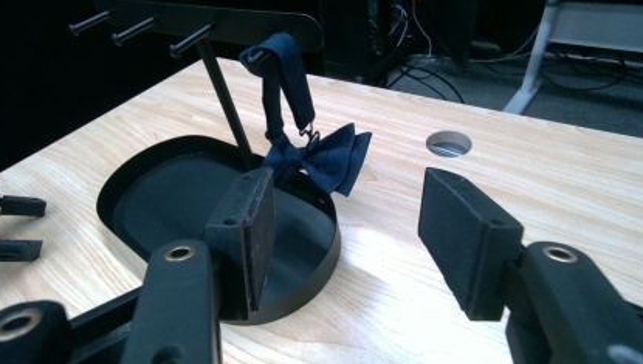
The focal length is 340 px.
farther from camera: the black oval tray located at 185,199 or point 92,171? Tell me briefly.
Point 92,171, I'd say.

how far away is the black peg rack located at 208,24 from the camera in this shot
No need to be exact. Tell me briefly.
Around 247 mm.

From the camera, how far is point 385,175? No need to be exact. Answer in a sentence.
It's about 363 mm away.

